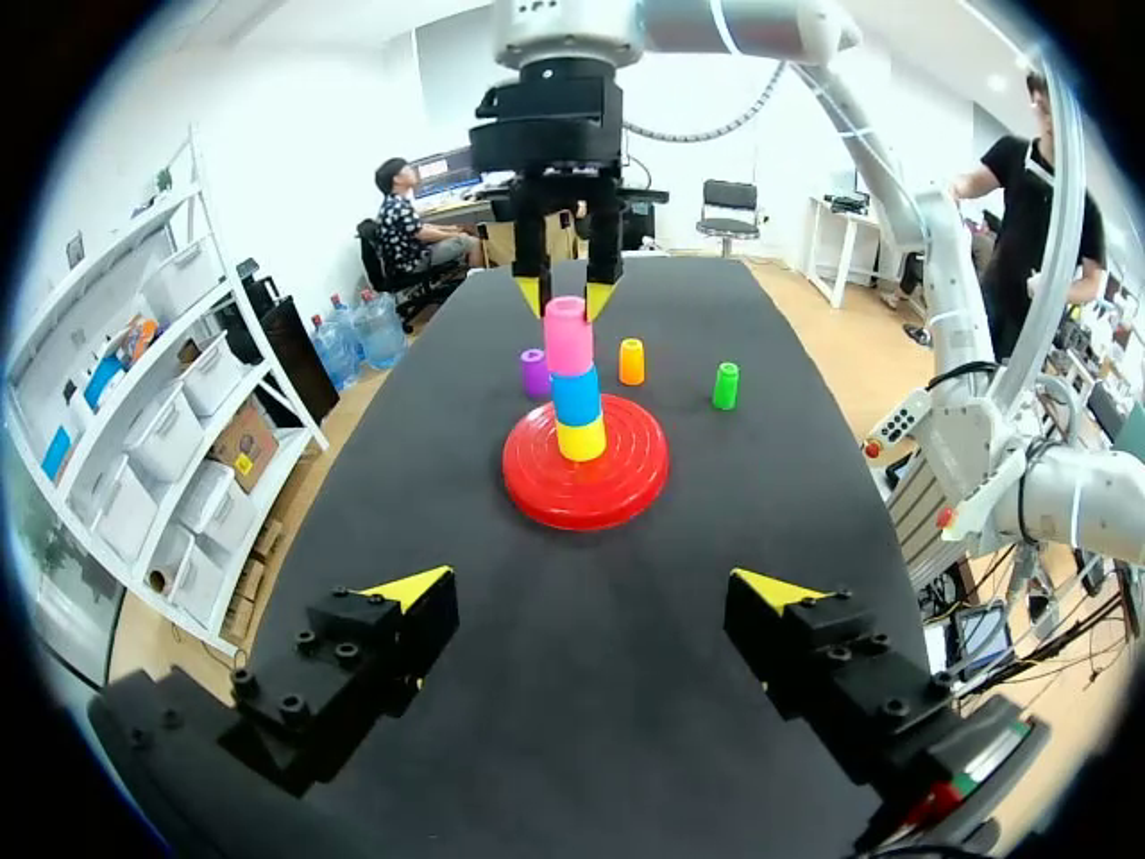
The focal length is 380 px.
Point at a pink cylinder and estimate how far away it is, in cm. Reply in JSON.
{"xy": [566, 326], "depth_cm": 27.4}
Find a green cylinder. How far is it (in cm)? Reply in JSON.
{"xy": [725, 392], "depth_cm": 42.1}
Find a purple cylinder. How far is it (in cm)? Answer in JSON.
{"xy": [534, 371], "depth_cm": 46.4}
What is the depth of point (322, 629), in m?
0.060
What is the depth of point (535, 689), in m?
0.237
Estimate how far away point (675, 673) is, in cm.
23.8
